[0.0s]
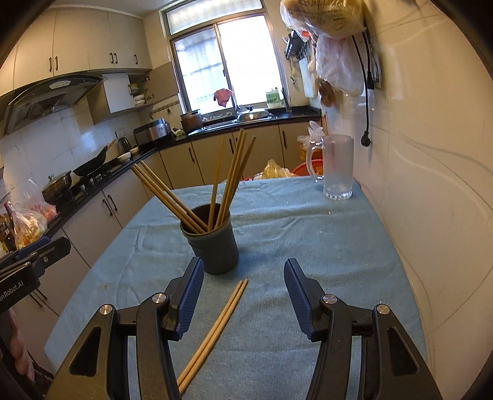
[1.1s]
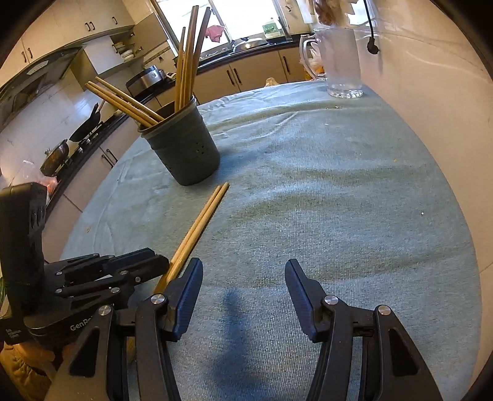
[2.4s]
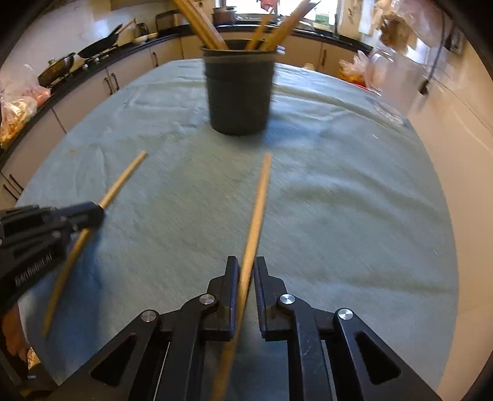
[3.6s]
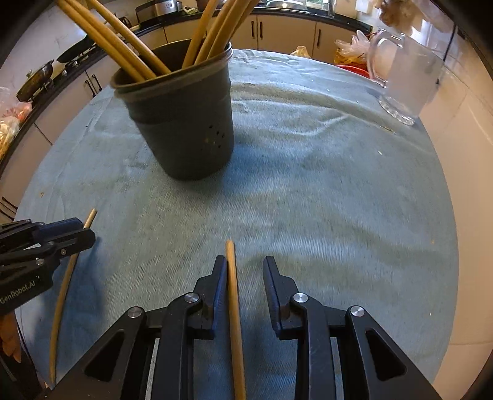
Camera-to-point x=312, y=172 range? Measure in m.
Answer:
0.156 meters
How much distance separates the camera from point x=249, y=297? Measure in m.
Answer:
0.117 meters
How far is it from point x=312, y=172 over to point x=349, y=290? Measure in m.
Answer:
0.102 meters
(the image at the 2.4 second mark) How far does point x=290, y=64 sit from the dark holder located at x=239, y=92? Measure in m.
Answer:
1.281 meters
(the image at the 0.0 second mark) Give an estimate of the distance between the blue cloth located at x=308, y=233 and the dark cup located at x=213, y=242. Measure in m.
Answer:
0.189 meters
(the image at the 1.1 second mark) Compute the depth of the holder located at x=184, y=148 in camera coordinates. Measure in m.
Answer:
0.203 meters
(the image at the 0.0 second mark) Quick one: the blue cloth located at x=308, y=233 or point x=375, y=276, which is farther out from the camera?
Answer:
The blue cloth located at x=308, y=233
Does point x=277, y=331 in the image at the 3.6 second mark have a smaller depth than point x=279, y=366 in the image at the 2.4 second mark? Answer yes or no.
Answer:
Yes
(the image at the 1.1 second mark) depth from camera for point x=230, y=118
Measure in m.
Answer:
0.341 meters
